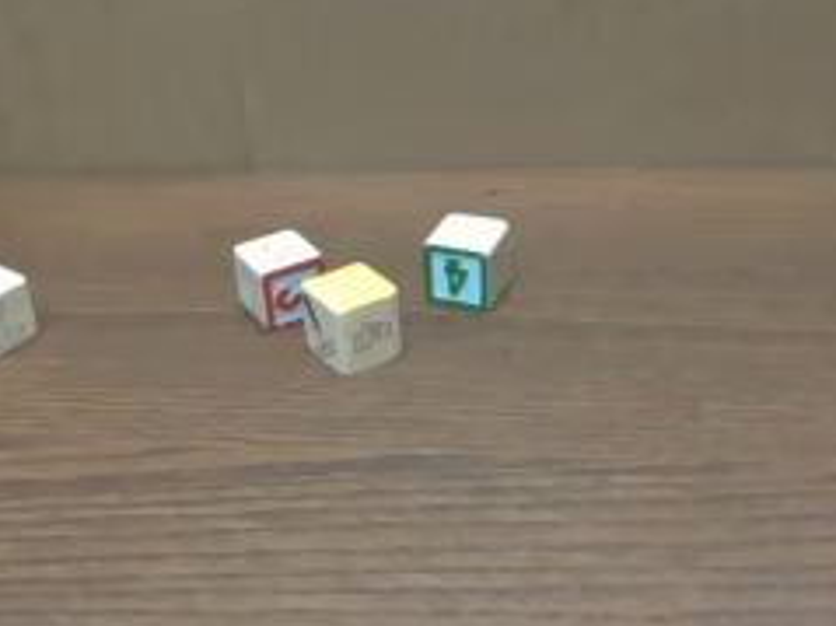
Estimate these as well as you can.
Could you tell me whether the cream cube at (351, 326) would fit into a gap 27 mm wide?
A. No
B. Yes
A
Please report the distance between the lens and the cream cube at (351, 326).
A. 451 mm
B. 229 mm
A
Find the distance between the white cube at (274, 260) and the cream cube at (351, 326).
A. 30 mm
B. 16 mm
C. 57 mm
C
